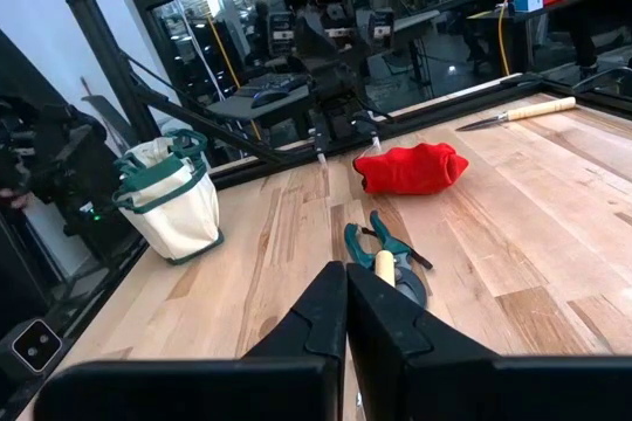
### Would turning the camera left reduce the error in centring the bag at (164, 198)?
yes

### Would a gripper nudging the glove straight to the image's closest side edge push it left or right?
right

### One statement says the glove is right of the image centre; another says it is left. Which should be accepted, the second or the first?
the first

